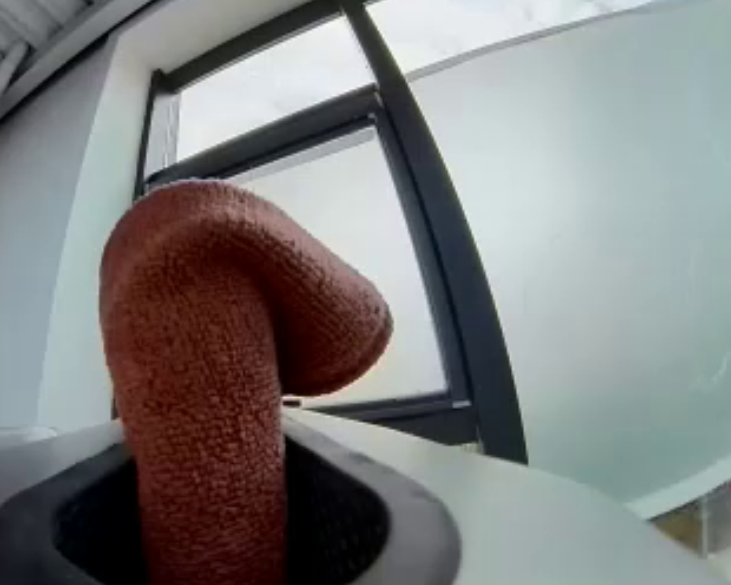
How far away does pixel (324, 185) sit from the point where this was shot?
From the viewpoint of this photo, pixel (324, 185) is 1015 millimetres away.
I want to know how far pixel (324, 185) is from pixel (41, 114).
The vector from pixel (324, 185) to pixel (41, 114) has a length of 1414 millimetres.
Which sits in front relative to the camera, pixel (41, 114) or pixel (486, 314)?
Between pixel (486, 314) and pixel (41, 114), the nearer to the camera turns out to be pixel (486, 314).
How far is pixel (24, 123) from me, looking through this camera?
Relative to the camera, pixel (24, 123) sits at a depth of 1074 millimetres.
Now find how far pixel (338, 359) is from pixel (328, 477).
Pixel (338, 359) lies at a distance from pixel (328, 477) of about 29 millimetres.
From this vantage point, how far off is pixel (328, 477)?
The photo places pixel (328, 477) at a depth of 79 millimetres.
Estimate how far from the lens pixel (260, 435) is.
The scene depth at pixel (260, 435) is 76 millimetres.
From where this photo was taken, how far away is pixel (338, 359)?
The photo places pixel (338, 359) at a depth of 95 millimetres.
